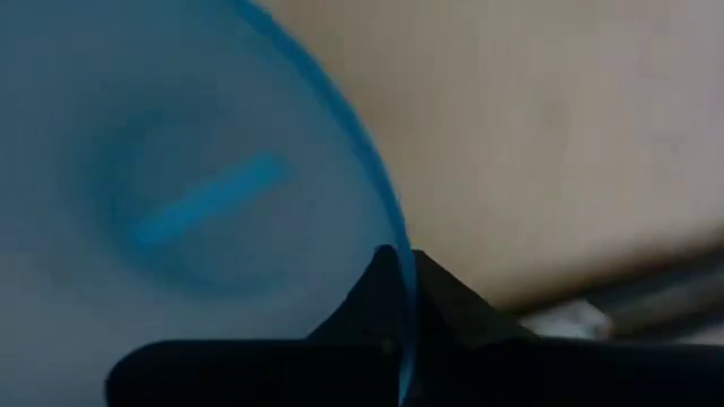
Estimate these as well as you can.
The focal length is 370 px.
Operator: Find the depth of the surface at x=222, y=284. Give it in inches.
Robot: roughly 5.9 inches
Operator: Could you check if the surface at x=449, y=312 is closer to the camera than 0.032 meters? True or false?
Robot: false
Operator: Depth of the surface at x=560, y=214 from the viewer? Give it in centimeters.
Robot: roughly 23.1 centimeters
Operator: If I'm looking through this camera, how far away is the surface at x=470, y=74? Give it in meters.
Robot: roughly 0.182 meters
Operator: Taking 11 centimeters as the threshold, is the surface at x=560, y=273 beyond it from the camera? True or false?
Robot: true
